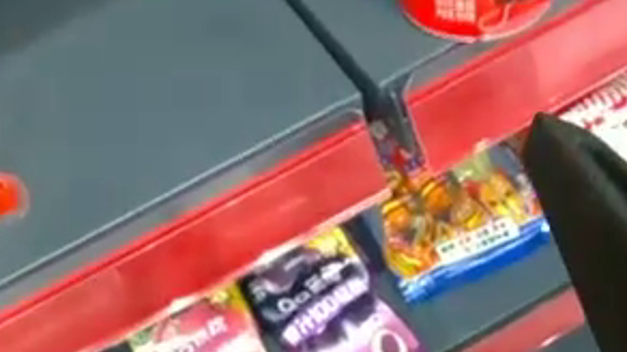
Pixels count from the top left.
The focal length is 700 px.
From the camera's point of view, is point (243, 198) or point (439, 290) farther away?
point (439, 290)
In terms of distance to the camera, which is greater: point (325, 172) or point (587, 237)?
point (325, 172)
How far from the camera would you say point (447, 69) is?
30 centimeters
